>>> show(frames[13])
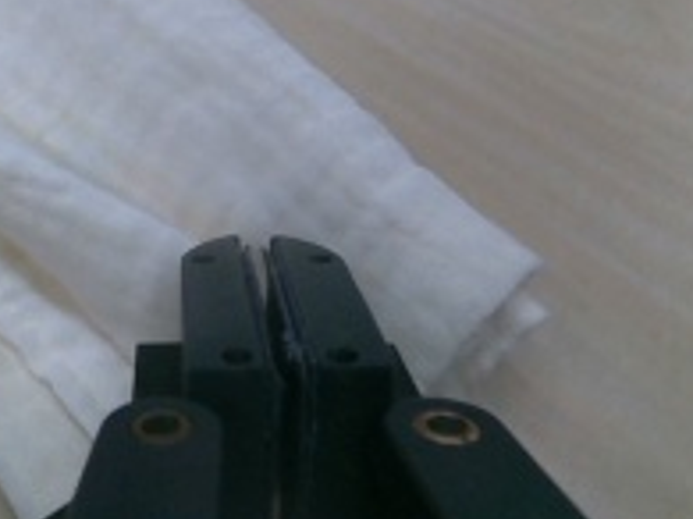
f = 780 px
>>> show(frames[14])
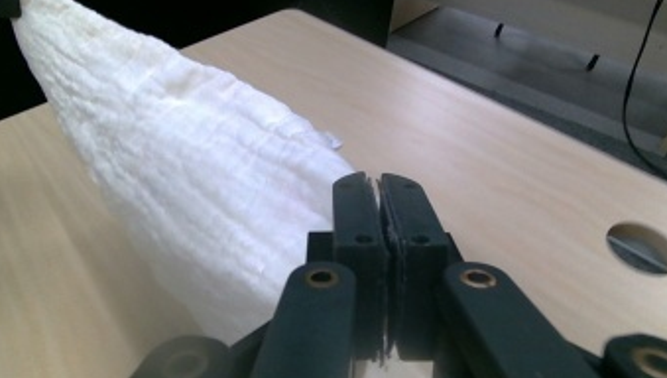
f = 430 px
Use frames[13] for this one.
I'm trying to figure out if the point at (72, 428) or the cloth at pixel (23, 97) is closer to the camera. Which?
The point at (72, 428).
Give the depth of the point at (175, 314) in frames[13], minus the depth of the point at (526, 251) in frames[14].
-233 millimetres.
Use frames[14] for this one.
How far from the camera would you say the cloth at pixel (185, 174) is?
173 millimetres.
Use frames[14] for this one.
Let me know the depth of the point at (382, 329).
82 millimetres.
